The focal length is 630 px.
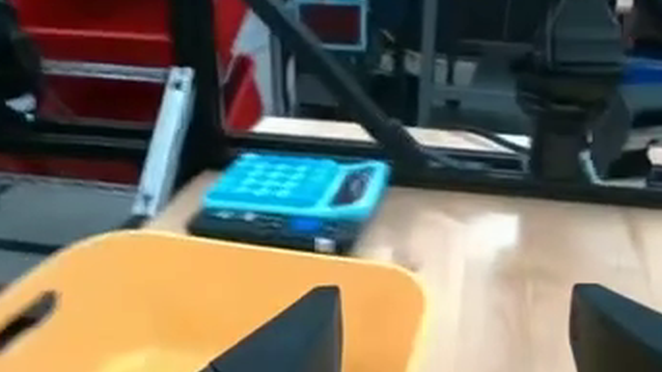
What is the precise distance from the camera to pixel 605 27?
18.85 inches

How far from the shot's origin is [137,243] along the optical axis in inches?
13.92

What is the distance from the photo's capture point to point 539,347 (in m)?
0.373

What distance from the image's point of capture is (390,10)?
216.4 cm

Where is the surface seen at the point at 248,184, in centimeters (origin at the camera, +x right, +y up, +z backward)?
(-6.8, 0.1, -54.3)

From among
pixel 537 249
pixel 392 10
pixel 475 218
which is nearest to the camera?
pixel 537 249

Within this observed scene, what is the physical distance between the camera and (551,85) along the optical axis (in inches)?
20.20

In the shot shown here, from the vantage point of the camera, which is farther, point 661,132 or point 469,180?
point 469,180

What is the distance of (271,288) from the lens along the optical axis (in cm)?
34.2

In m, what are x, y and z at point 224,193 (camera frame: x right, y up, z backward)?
(-0.084, -0.007, -0.524)

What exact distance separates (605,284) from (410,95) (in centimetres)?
190.8

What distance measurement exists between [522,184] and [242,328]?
31.7 cm

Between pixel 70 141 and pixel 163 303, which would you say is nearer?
pixel 163 303

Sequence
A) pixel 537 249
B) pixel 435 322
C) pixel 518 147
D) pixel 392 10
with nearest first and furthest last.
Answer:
pixel 435 322
pixel 537 249
pixel 518 147
pixel 392 10

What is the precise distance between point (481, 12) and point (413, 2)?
24.9 centimetres

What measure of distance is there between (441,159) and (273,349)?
519 mm

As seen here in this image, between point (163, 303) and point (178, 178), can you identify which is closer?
point (163, 303)

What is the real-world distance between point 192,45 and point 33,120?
0.711 ft

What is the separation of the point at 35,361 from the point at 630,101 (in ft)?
1.023

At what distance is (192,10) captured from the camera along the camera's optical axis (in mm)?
566

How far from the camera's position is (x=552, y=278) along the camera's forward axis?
44.2 centimetres

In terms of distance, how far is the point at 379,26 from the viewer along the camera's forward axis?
219.6 cm

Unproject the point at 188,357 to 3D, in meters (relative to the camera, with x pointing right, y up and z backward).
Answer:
(-0.080, -0.098, -0.367)
